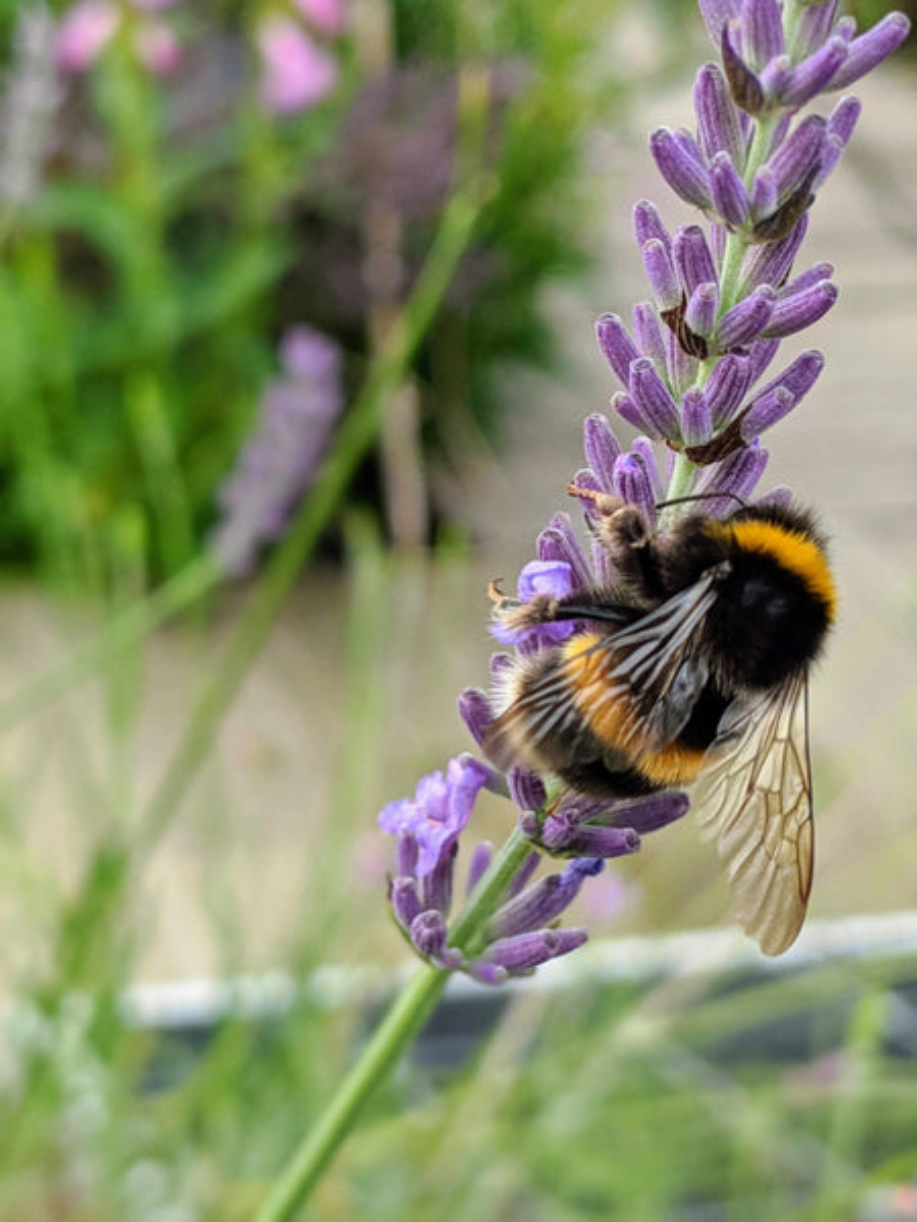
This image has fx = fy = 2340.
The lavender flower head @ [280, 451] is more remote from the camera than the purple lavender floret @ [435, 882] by 152 mm.
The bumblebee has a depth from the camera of 124 mm.
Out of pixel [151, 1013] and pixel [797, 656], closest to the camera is pixel [797, 656].
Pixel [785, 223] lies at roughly 103 mm from the camera.
